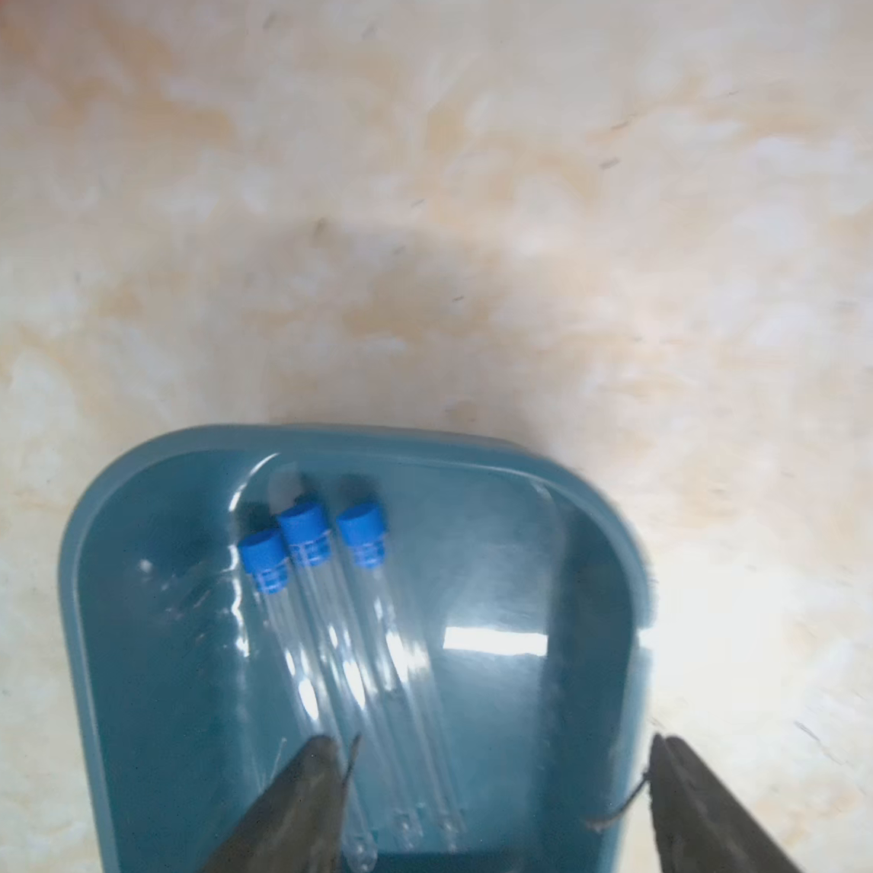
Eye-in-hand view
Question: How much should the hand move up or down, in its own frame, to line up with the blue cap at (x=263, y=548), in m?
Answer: Down 0.023 m.

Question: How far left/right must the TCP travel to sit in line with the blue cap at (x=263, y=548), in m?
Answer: Left 0.080 m.

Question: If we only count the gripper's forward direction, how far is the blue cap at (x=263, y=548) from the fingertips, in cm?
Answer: Roughly 9.2 cm.

